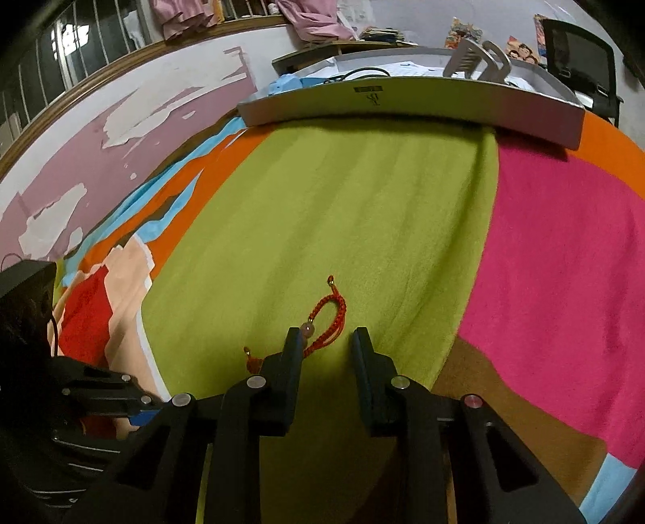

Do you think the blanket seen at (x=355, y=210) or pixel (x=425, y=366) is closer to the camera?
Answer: Pixel (x=425, y=366).
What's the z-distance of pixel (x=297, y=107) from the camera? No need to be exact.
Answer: Around 0.20 m.
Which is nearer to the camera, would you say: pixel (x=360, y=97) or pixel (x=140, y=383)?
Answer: Pixel (x=140, y=383).
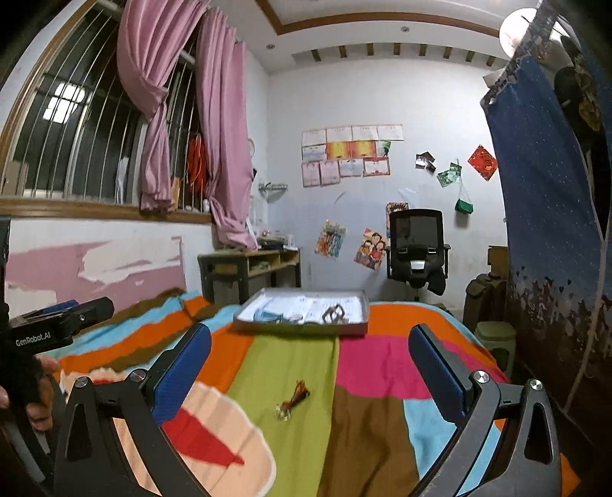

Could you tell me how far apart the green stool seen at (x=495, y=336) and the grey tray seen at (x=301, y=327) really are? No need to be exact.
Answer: Around 1.01 m.
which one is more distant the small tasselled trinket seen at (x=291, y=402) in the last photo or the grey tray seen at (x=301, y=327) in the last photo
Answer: The grey tray.
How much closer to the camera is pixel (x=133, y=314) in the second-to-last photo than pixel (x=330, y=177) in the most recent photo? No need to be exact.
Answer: 2.27 m.
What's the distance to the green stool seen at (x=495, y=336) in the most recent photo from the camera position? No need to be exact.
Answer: Around 0.83 m.
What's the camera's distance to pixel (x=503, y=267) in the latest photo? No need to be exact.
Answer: Around 1.17 m.
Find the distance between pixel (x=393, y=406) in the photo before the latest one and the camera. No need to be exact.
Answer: Around 0.07 m.
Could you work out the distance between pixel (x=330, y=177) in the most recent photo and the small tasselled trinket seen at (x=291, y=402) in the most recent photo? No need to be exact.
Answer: Around 2.37 m.
